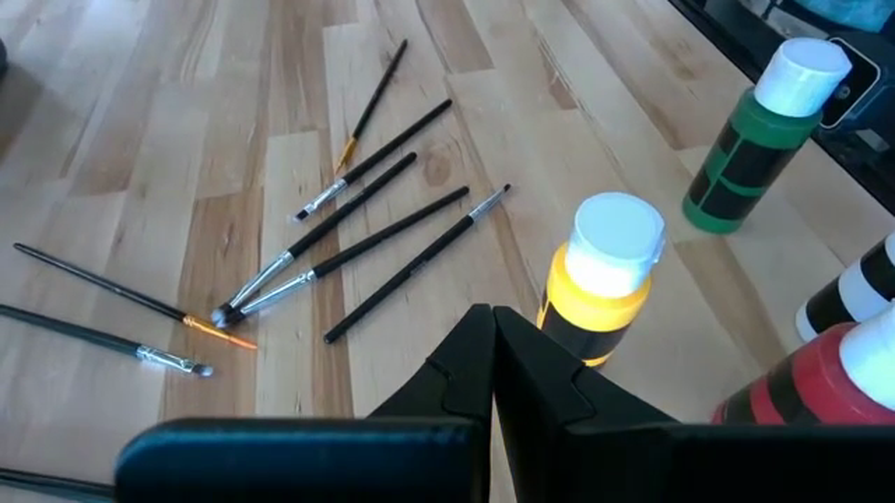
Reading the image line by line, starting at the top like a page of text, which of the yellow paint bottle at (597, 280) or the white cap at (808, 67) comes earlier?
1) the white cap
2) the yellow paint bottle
1) the white cap
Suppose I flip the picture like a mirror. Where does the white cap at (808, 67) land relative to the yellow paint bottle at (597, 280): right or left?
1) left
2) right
1) left
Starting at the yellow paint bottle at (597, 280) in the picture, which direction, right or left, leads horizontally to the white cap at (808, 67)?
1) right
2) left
1) right
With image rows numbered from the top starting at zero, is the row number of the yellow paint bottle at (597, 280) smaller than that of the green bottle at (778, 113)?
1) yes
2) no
2) no
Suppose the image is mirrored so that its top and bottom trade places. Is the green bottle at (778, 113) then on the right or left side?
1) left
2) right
2) right
